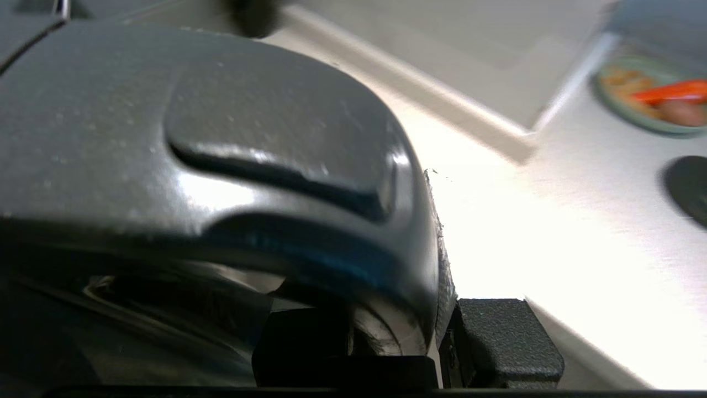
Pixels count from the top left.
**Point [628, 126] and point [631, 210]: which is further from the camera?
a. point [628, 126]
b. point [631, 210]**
a

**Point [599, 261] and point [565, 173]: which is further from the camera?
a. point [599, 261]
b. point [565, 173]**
b

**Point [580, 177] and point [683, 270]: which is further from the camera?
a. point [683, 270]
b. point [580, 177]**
b

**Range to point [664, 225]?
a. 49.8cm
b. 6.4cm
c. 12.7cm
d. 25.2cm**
a

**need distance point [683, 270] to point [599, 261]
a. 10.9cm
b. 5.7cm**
a

